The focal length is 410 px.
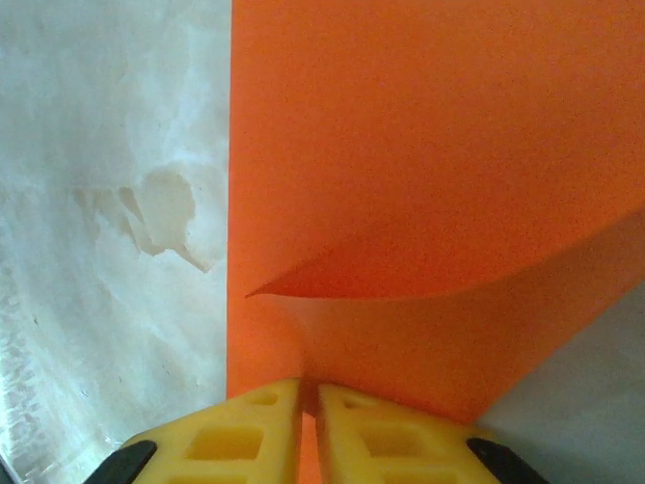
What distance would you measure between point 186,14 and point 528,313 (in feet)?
0.308

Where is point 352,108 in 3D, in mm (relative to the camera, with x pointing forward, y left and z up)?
(72, -5, 23)

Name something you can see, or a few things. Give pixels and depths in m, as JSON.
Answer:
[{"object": "paper", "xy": [423, 167], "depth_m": 0.067}]

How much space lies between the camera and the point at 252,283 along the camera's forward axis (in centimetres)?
9.7

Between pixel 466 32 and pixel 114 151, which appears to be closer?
pixel 466 32

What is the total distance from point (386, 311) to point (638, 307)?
0.037m

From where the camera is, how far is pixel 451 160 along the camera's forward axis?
6.4 cm

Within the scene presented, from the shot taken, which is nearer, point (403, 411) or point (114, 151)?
point (403, 411)

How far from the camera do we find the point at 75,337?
18.6 centimetres

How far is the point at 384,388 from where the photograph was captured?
8.0 centimetres

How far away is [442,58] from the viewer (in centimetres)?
6.2

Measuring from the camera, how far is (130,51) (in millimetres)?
110

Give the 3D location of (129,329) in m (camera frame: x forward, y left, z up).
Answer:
(0.148, 0.071, -0.032)

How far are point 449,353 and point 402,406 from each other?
0.047 feet

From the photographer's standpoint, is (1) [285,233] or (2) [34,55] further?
(2) [34,55]

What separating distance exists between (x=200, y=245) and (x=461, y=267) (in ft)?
0.228

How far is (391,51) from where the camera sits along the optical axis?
0.066m

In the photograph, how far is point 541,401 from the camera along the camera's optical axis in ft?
0.205
